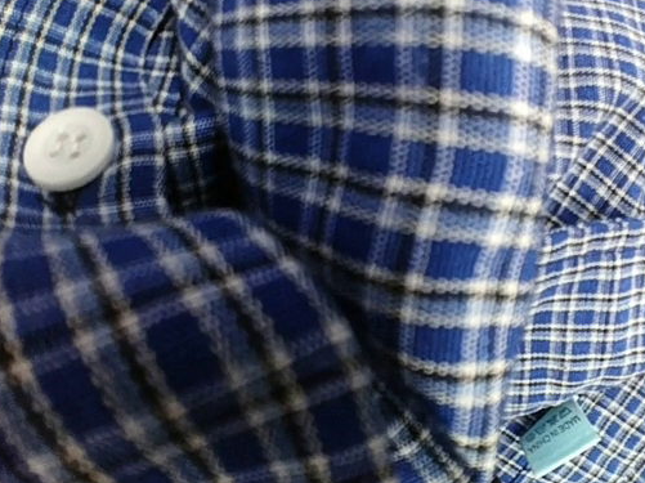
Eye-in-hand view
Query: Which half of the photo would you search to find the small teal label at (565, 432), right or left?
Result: right
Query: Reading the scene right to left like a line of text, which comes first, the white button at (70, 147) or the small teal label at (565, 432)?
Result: the small teal label
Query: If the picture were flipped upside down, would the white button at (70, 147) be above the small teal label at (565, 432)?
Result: no
